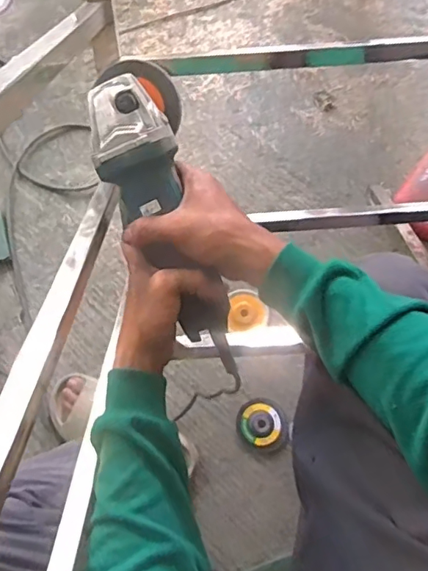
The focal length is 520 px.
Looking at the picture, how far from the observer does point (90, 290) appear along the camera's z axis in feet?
3.579

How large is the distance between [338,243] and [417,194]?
0.200 m

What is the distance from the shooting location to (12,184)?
114.7 centimetres

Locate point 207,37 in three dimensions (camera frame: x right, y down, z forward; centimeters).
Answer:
(-1.6, -61.0, 126.0)

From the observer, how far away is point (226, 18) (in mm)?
1291

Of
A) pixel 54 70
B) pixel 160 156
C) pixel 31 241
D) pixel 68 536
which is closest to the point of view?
pixel 68 536

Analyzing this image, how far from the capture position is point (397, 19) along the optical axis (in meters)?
1.277

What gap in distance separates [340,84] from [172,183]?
36.65 inches

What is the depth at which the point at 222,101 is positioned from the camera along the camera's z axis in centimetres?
122.0

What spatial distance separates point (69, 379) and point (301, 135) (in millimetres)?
741

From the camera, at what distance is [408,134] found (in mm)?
1206

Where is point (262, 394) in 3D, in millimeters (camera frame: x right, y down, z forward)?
(96, 216, 1053)

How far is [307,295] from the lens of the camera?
0.426 meters

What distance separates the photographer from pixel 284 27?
1276mm

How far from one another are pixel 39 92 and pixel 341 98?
0.731m

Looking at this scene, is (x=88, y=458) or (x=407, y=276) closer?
(x=88, y=458)

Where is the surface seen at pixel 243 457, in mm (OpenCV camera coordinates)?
(56, 332, 1031)

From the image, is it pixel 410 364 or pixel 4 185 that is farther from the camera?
pixel 4 185

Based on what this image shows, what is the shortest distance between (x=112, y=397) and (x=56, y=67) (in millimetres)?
1078

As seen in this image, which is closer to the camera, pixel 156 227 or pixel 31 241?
pixel 156 227

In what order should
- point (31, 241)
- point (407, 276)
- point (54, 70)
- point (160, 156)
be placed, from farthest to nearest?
point (54, 70) > point (31, 241) > point (407, 276) > point (160, 156)

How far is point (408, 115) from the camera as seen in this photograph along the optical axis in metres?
1.231

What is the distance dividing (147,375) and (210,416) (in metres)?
0.603
